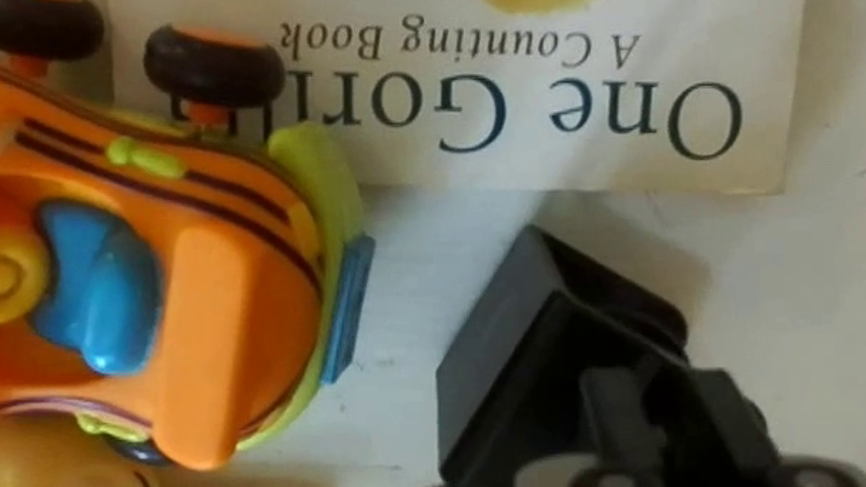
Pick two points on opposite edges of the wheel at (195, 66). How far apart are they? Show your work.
Physical span ≈ 2.8 cm
Endpoints: (143, 56), (283, 83)
Span in the image = √((283 - 143)² + (83 - 56)²) = 143 px
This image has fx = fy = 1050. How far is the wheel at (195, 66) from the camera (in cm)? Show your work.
Depth = focal length · physical span / span in the image = 1050 · 2.8 / 143 = 20.6 cm
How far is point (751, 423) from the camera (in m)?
0.146
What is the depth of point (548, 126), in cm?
24.1
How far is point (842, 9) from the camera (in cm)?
24.9
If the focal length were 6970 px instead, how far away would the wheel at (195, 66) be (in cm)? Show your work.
Depth = focal length · physical span / span in the image = 6970 · 2.8 / 143 = 136.5 cm
